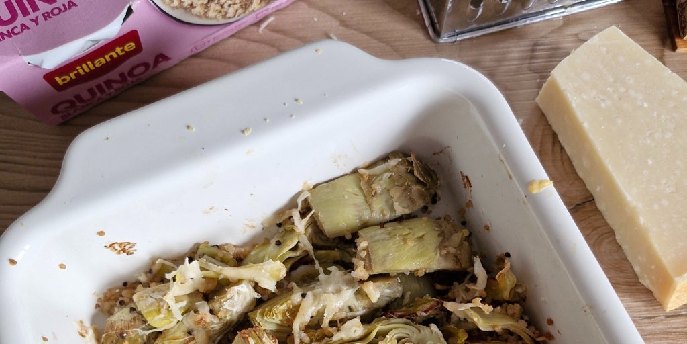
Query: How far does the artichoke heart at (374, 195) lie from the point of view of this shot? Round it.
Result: 13 inches.
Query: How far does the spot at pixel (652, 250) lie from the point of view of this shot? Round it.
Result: 14 inches.
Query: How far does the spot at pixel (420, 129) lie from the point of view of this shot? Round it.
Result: 13 inches.
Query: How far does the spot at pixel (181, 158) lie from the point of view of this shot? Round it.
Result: 12 inches.
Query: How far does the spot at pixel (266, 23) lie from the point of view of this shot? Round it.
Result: 15 inches.
